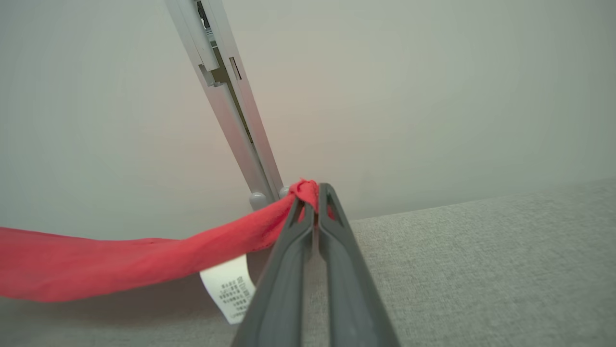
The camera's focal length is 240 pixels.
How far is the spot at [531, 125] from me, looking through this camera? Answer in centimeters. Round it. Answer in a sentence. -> The range from the camera to the spot at [531, 125] is 41 cm.
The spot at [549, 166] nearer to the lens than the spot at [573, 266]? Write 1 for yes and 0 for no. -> 0
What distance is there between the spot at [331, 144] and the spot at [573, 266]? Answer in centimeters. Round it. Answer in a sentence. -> The straight-line distance between the spot at [331, 144] and the spot at [573, 266] is 35 cm.
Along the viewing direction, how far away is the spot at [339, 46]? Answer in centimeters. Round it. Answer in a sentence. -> The range from the camera to the spot at [339, 46] is 37 cm.
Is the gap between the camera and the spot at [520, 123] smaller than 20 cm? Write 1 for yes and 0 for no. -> 0
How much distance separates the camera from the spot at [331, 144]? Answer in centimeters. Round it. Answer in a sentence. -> The spot at [331, 144] sits 45 cm from the camera.
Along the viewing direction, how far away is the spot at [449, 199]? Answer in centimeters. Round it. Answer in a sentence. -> The distance from the camera to the spot at [449, 199] is 50 cm.
